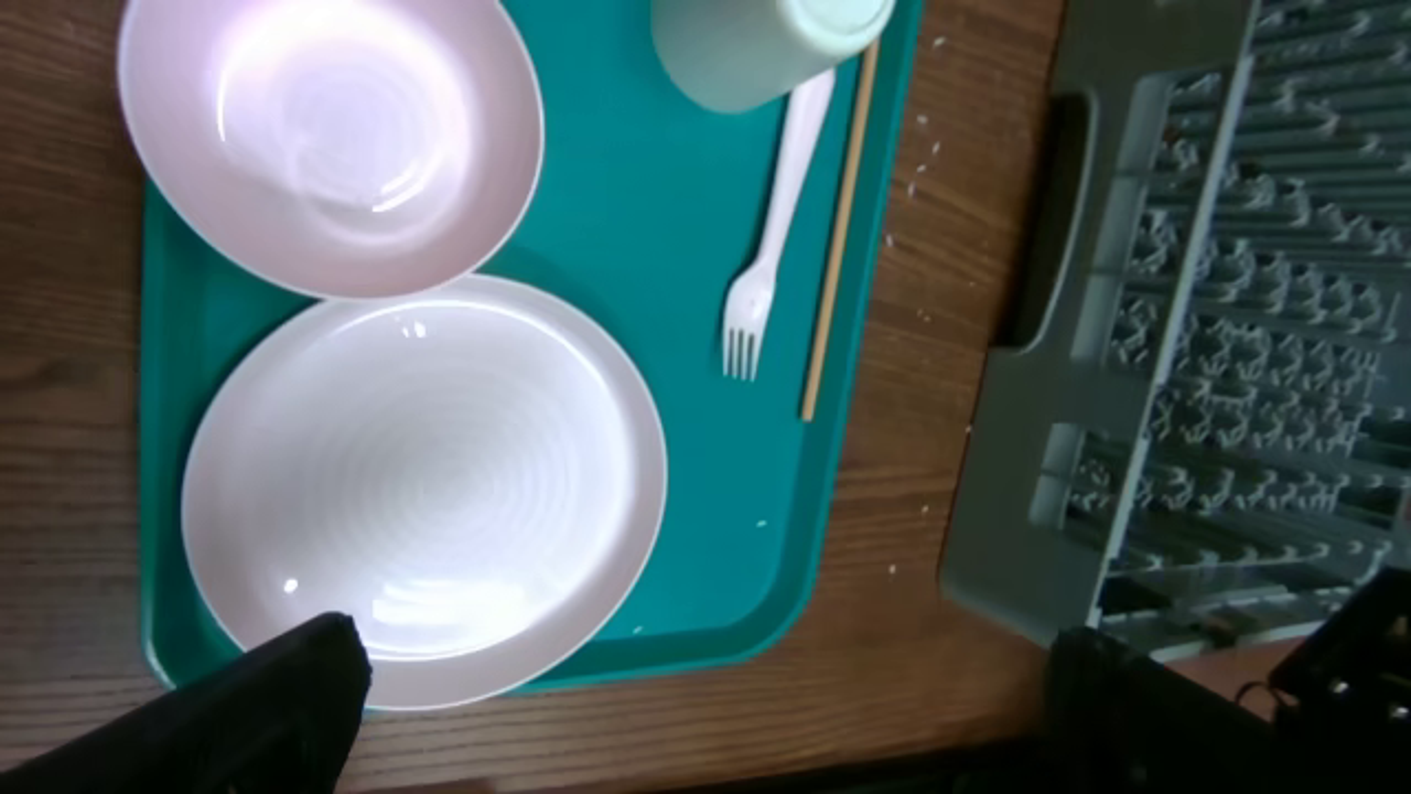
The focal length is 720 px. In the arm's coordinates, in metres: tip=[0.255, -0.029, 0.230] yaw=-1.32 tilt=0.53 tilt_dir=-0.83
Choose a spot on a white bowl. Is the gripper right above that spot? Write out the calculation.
White bowl: at (336, 117)
Spot straight below the gripper: (449, 370)
Error right in the image ≈ -0.033 m
Error up in the image ≈ 0.095 m
Image right, in the arm's axes = (cos(yaw), sin(yaw)) = (cos(-1.32), sin(-1.32)) = (0.248, -0.969)
Image up, in the arm's axes = (-sin(yaw), cos(yaw)) = (0.969, 0.248)
Move = error right × image right + error up × image up = -0.033 × (0.248, -0.969) + 0.095 × (0.969, 0.248) = (0.084, 0.056) m
Target = tip + move = (0.255, -0.029) + (0.084, 0.056) = (0.339, 0.027) m
Distance to move = √(0.084² + 0.056²) = 0.101 m
Lined up (within 0.02 m)? 0.101 ≥ 0.02, so no
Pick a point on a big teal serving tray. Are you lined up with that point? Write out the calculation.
Big teal serving tray: at (633, 239)
Spot straight below the gripper: (449, 370)
Error right in the image ≈ 0.083 m
Error up in the image ≈ 0.053 m
Image right, in the arm's axes = (cos(yaw), sin(yaw)) = (cos(-1.32), sin(-1.32)) = (0.248, -0.969)
Image up, in the arm's axes = (-sin(yaw), cos(yaw)) = (0.969, 0.248)
Move = error right × image right + error up × image up = 0.083 × (0.248, -0.969) + 0.053 × (0.969, 0.248) = (0.072, -0.067) m
Target = tip + move = (0.255, -0.029) + (0.072, -0.067) = (0.327, -0.096) m
Distance to move = √(0.072² + (-0.067)²) = 0.098 m
Lined up (within 0.02 m)? 0.098 ≥ 0.02, so no
